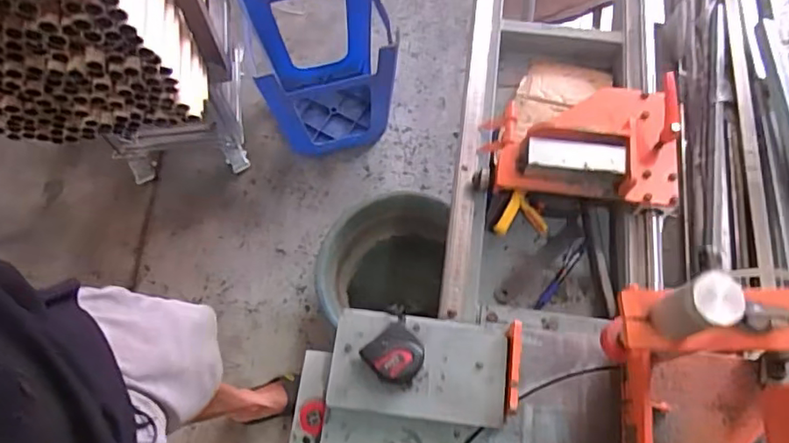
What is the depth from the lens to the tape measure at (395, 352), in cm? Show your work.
Opposite edges: (373, 338), (411, 381)
True size across the line of sight ≈ 6.6 cm
Apparent size = √((411 - 373)² + (381 - 338)²) = 57 px
Focal length ≈ 570 px
Depth = focal length × true size / apparent size = 570 × 6.6 / 57 = 66.0 cm
